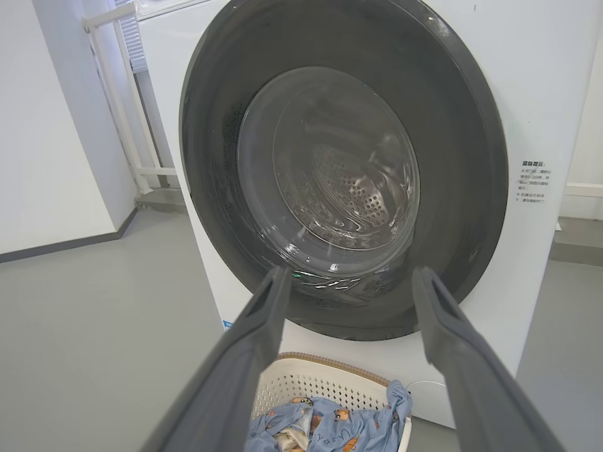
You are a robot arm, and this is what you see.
The distance between the lens and the point at (581, 31) is 22.4 centimetres.
Of the point at (169, 192) and the point at (171, 21), the shallower in depth is the point at (171, 21).
The point at (120, 252) has a depth from the camera of 138.1 centimetres.
A straight line from the point at (120, 252) to the point at (510, 176) would be 146.5 centimetres long.
Given the point at (87, 414) and the point at (171, 107), the farther one from the lens is the point at (87, 414).
The range from the camera to the point at (510, 176) is 29.3 centimetres.
